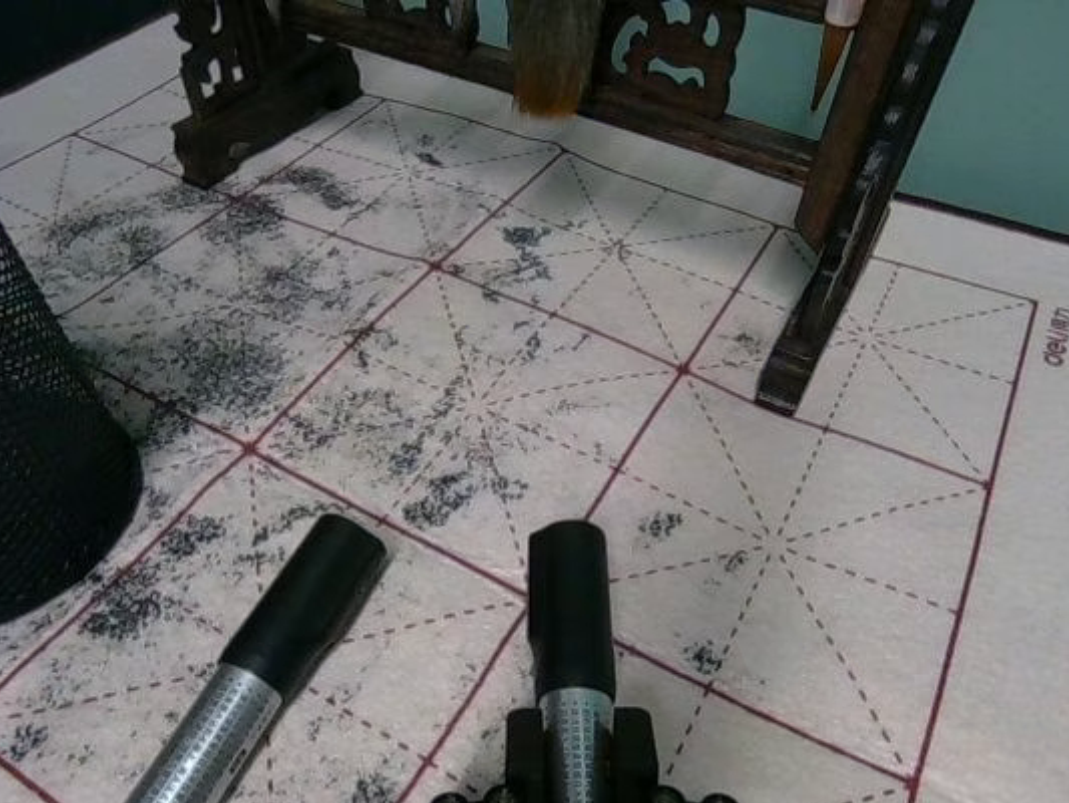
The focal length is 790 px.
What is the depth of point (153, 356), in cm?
26.1
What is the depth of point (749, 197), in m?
0.326
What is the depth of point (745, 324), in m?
0.277
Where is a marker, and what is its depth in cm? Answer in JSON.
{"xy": [325, 583], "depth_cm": 19.3}
